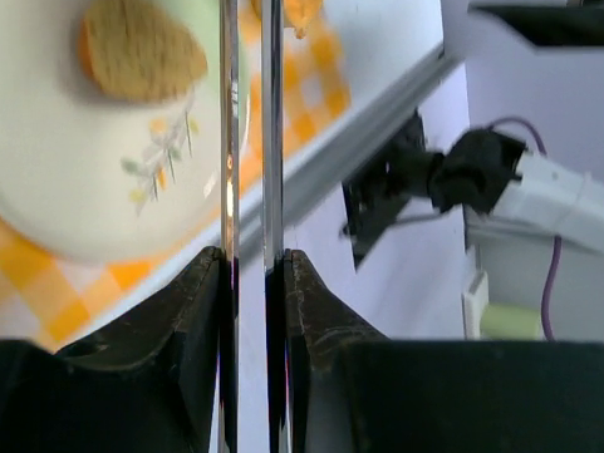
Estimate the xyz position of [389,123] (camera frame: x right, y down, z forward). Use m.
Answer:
(0.109, -0.128, 0.616)

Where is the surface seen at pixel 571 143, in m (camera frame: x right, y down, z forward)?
(0.418, -0.129, 0.781)

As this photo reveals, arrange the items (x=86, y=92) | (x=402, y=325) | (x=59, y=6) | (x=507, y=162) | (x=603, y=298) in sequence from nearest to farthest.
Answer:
(x=59, y=6) → (x=86, y=92) → (x=507, y=162) → (x=402, y=325) → (x=603, y=298)

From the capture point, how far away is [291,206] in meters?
0.492

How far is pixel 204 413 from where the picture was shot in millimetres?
116

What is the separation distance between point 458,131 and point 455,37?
0.147 meters

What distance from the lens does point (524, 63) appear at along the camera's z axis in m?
0.740

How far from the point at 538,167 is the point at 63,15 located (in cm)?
46.0

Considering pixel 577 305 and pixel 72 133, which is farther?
pixel 577 305

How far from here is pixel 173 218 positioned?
0.343 m

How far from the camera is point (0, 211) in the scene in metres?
0.243

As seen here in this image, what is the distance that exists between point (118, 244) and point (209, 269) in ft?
0.677

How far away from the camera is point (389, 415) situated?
0.035 metres

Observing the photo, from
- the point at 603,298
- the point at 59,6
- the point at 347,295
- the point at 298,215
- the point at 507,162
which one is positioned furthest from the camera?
the point at 603,298

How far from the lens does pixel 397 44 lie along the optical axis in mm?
597

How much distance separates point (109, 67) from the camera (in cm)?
25.1

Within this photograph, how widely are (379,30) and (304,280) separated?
20.13 inches

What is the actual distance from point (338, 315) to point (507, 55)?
0.766 metres

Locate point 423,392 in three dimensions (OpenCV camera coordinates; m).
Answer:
(0.008, 0.011, 0.033)

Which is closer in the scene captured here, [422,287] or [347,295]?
[347,295]

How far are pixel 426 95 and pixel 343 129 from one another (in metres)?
0.217

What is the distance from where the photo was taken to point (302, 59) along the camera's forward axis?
428 millimetres

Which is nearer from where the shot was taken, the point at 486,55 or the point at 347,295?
the point at 347,295
